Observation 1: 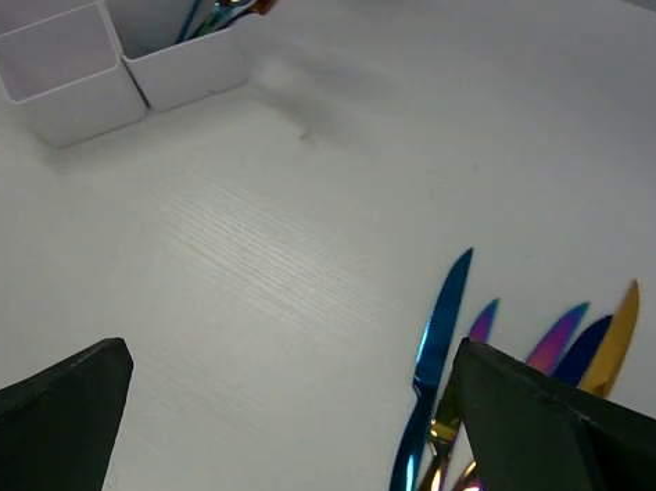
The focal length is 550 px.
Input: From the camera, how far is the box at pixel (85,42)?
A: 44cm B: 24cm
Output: A: 44cm
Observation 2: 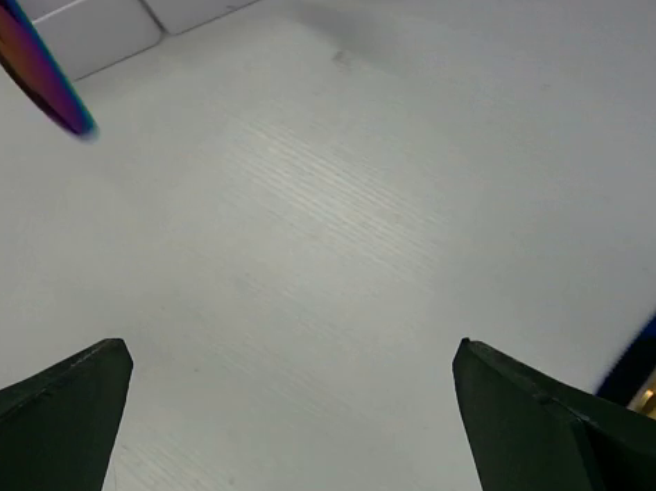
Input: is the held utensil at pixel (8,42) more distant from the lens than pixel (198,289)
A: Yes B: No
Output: B: No
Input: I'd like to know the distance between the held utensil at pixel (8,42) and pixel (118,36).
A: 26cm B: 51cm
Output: A: 26cm
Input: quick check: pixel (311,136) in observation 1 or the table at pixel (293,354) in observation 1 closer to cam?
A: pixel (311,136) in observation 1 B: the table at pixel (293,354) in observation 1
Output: B: the table at pixel (293,354) in observation 1
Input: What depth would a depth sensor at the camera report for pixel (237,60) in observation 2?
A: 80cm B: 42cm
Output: B: 42cm
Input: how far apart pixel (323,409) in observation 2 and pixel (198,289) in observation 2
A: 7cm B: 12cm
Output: B: 12cm
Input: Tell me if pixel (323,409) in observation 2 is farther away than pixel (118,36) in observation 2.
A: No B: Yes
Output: A: No
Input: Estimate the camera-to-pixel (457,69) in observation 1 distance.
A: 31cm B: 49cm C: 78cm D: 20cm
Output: B: 49cm
